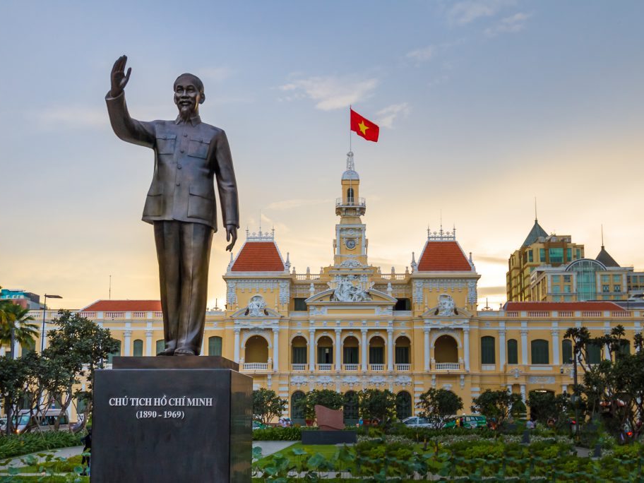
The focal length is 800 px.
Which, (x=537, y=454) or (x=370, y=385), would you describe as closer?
(x=537, y=454)

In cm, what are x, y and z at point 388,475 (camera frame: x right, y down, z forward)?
(95, 338, 1151)

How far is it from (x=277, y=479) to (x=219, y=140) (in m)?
3.99

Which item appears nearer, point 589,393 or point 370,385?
point 589,393

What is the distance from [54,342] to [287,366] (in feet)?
70.6

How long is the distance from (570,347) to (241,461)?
5266 centimetres

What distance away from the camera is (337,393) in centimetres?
4847

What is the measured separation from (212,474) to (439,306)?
49.5 meters

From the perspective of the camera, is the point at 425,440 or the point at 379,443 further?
the point at 425,440

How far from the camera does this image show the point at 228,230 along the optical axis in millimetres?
8599

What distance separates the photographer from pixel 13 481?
994 centimetres

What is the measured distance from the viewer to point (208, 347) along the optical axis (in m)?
57.4

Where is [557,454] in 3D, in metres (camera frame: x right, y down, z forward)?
(4.48, 4.05, 15.25)

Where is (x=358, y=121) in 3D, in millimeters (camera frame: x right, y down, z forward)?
(2365, -7795, 51931)

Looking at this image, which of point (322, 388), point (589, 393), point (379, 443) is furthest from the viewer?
point (322, 388)

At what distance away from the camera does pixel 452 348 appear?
57.9 metres

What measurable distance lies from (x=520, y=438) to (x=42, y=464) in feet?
68.1

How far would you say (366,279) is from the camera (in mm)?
56323

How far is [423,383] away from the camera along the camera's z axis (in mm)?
55022

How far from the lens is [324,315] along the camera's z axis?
5570cm

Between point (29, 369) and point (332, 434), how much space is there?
11.9 m

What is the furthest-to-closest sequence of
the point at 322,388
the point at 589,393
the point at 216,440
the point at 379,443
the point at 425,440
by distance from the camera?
the point at 322,388, the point at 589,393, the point at 425,440, the point at 379,443, the point at 216,440

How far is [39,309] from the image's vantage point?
6369 cm
